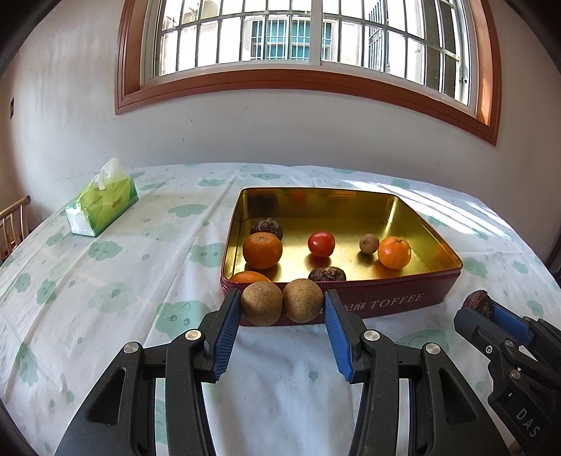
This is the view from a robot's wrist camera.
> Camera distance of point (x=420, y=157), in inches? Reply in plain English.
Point (x=420, y=157) appears at a camera distance of 23.3 in.
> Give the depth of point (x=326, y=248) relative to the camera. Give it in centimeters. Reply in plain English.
The camera is separated from point (x=326, y=248) by 23.4 cm.
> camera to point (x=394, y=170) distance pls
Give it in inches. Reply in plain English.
Point (x=394, y=170) sits 24.9 in from the camera.
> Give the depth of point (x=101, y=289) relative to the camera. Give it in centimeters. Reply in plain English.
Seen from the camera, point (x=101, y=289) lies at a depth of 17.7 cm.
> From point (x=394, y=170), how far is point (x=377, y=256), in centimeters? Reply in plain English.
Point (x=394, y=170) and point (x=377, y=256) sit about 52.5 cm from each other.
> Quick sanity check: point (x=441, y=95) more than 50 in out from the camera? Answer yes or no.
No
